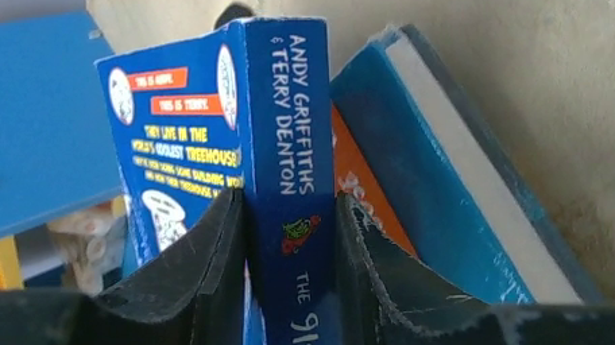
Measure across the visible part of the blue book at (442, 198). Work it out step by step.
Actual size ≈ 3.9 cm
Edges: (404, 225), (505, 156)
Size in the image = √((505 − 404)² + (225 − 156)²) = 122 px
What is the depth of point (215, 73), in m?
0.134
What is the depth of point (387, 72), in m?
0.165
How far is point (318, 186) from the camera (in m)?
0.124
